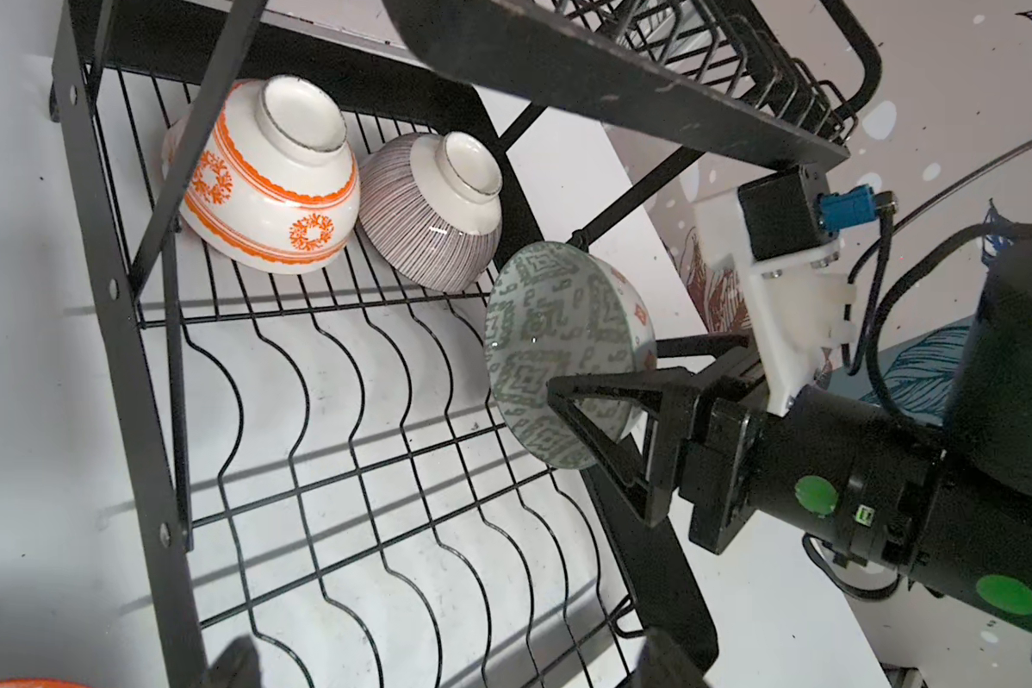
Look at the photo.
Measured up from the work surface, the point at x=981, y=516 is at 233 millimeters.
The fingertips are 202 millimeters off the work surface.
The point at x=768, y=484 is 173 millimeters above the work surface.
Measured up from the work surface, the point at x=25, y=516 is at 0 millimeters.
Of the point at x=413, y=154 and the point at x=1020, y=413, the point at x=1020, y=413 is higher.
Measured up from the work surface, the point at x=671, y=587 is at 50 millimeters.
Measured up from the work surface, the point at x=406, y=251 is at 47 millimeters.
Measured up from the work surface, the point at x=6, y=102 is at 0 millimeters.
